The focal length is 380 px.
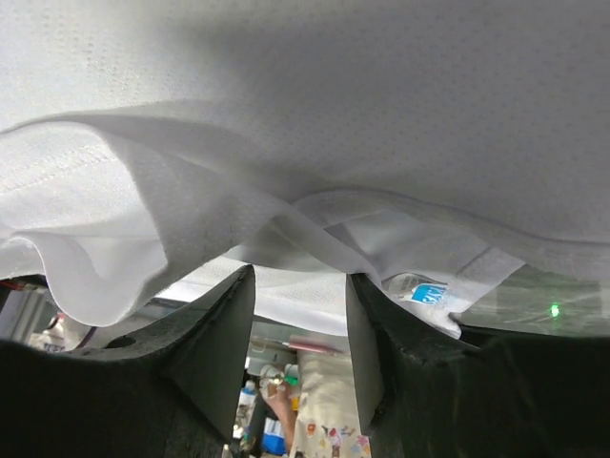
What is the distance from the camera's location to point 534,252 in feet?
0.329

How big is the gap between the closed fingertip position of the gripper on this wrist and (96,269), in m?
0.085

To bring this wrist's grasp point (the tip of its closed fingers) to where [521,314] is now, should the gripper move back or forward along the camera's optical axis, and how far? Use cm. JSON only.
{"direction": "forward", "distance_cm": 2.3}

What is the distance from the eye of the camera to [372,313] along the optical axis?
95mm

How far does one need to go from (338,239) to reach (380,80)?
6.6 cm

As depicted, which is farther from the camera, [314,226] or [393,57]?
[314,226]

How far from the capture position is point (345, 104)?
73mm

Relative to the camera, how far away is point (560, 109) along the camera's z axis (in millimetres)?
65

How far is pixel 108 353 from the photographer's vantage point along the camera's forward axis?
0.064 meters

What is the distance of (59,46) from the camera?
7.2cm

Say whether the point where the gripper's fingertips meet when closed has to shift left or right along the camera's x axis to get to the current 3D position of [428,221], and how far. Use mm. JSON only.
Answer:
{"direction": "right", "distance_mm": 37}

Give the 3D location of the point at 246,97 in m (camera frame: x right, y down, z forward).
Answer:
(-0.014, -0.026, 0.076)

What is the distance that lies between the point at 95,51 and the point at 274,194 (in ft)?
0.177

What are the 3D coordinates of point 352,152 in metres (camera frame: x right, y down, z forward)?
(0.009, -0.017, 0.085)

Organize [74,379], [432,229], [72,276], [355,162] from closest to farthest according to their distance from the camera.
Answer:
[74,379] < [355,162] < [432,229] < [72,276]

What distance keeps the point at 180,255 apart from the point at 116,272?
2.28 inches

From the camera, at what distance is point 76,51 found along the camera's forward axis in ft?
0.239

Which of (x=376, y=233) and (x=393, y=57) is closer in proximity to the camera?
(x=393, y=57)

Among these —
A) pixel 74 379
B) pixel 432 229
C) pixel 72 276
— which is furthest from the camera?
pixel 72 276

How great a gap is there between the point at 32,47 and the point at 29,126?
2.8cm

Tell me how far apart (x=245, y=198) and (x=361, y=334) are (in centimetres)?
4.9

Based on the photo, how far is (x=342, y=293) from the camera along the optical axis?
0.168m

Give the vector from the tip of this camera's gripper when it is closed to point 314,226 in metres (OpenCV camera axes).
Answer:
(0.006, -0.019, -0.034)

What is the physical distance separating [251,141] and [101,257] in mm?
101

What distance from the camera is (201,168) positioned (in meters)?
0.101

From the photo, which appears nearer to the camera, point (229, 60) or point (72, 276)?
point (229, 60)

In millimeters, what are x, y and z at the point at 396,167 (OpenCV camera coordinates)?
(19, -14, 86)
